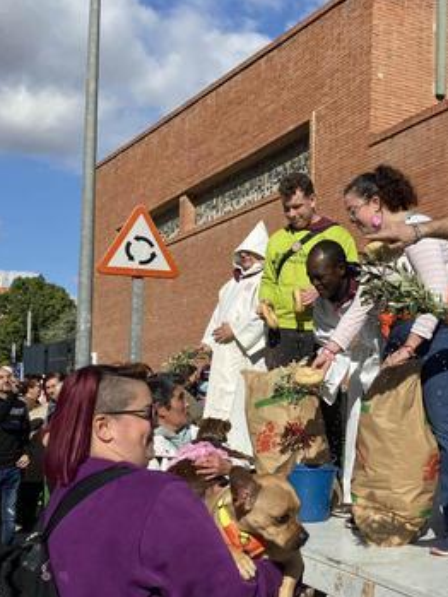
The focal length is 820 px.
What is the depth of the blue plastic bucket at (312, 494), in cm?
460.2
